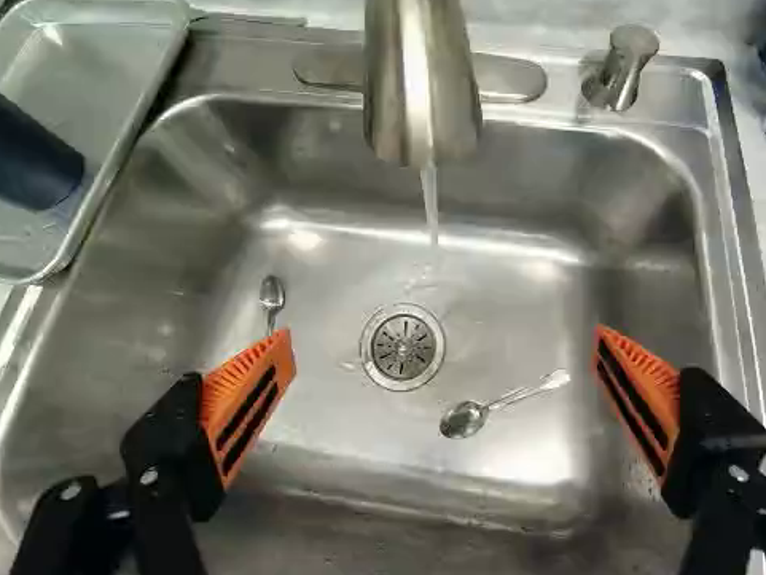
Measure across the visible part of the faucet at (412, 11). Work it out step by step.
Actual size ≈ 4.0 cm
Edges: (365, 13), (461, 10)
Size in the image = sqrt((461 - 365)^2 + (13 - 10)^2) = 96 px
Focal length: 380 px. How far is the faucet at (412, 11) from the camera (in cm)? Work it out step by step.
Depth = focal length * actual size / size in the image = 380 * 4.0 / 96 = 15.8 cm
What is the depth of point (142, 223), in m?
0.394
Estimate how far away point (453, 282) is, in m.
0.526
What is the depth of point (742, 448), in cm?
10.6
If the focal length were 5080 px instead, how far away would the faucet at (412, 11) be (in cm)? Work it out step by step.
Depth = focal length * actual size / size in the image = 5080 * 4.0 / 96 = 211.7 cm
